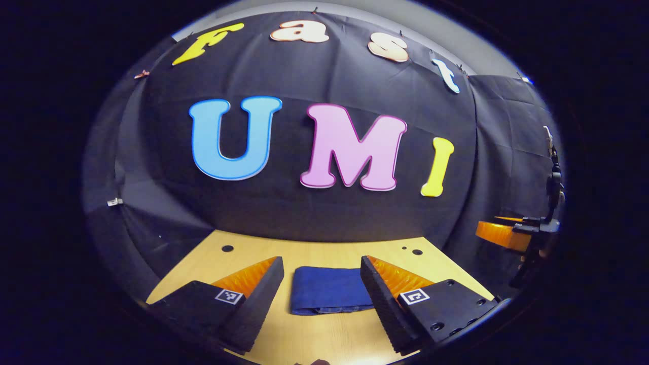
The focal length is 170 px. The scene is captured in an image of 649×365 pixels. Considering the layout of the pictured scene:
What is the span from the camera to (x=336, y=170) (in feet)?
1.754

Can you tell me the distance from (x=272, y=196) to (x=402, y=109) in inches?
24.48

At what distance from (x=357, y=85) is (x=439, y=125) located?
41.7 cm

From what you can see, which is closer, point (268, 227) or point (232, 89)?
point (232, 89)

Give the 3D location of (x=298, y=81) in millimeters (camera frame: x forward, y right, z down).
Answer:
(431, -83, -390)

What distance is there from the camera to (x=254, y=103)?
0.420 metres

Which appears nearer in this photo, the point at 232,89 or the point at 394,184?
the point at 232,89

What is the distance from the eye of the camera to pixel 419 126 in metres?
0.533

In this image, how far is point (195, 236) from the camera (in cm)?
57.5

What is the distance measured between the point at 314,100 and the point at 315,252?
26.06 inches

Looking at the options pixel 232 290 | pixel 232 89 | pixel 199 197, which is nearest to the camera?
pixel 232 290

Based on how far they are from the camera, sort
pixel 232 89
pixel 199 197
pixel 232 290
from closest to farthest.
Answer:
pixel 232 290 < pixel 232 89 < pixel 199 197

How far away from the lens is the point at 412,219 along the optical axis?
2.221 ft

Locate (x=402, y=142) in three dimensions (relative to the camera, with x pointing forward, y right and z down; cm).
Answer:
(54.1, 29.7, -18.6)

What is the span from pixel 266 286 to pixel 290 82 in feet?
1.907

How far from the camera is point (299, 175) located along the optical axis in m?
0.539

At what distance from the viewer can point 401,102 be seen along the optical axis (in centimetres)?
49.7

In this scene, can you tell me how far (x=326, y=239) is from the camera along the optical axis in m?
0.671

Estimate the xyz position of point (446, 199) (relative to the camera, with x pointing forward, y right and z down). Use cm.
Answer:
(66.5, 63.4, 8.2)

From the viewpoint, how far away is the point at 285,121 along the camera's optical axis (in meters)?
0.462

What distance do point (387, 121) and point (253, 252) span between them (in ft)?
2.550

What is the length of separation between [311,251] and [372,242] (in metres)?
0.302

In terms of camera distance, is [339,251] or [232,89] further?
[339,251]
